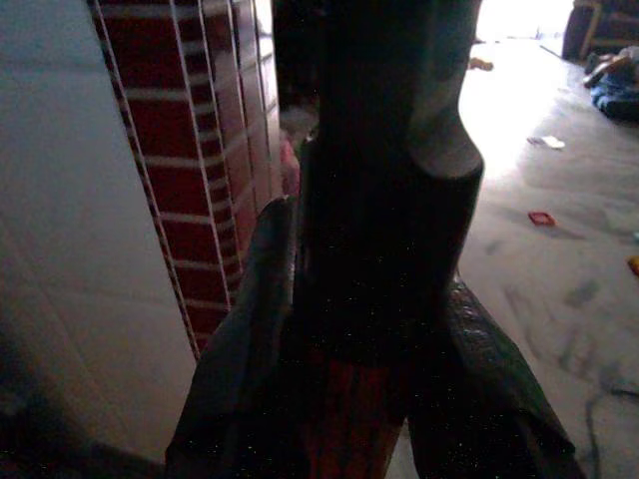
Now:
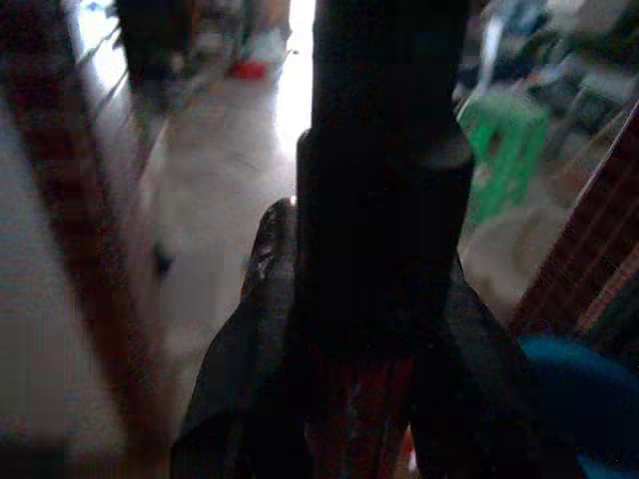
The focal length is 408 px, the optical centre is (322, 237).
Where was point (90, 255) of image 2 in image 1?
[208, 315]
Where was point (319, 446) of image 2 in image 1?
on the gripper
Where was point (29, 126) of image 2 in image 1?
[146, 164]
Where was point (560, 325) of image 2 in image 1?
out of view
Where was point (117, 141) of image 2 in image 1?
[253, 178]
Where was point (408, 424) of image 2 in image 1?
on the gripper
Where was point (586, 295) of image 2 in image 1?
out of view
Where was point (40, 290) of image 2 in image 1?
[161, 339]
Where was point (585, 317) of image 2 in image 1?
out of view
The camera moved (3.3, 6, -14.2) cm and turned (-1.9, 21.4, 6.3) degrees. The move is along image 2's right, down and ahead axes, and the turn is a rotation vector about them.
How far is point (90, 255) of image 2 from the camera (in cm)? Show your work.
In image 1: (208, 315)
Lens distortion: small
Corrected for the turn = (208, 315) rotated by (1.9, -21.4, -6.3) degrees = (28, 339)
Disparity in y = 339 − 255 = 84 px
Pixels from centre = 339 − 237 = 102 px
Depth = (focal length × move down − pixels from centre × move ahead) ÷ disparity = (408 × 6 − 102 × (-14.2)) ÷ 84 = (2448 − (-1448.4)) ÷ 84 = 3896.4 ÷ 84 = 46.4 cm
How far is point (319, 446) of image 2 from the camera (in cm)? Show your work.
In image 1: it moves with the camera, so can't triangulate
Depth ≈ 7.8 cm
